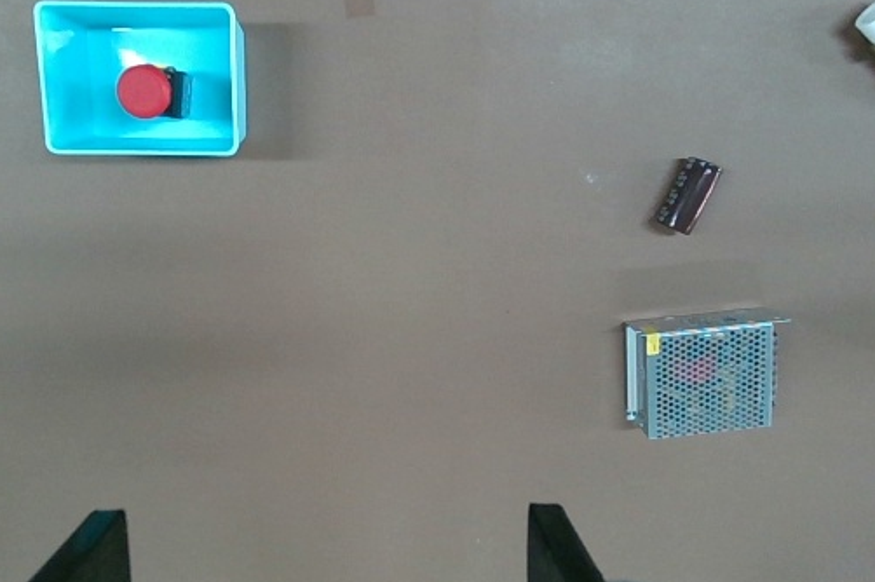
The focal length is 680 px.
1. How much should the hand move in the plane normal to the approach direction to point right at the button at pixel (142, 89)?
Move the gripper 6 in to the left and 6 in up.
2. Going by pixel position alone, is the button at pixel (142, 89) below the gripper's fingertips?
No.
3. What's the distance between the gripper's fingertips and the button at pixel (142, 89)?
I'd put it at 16 in.
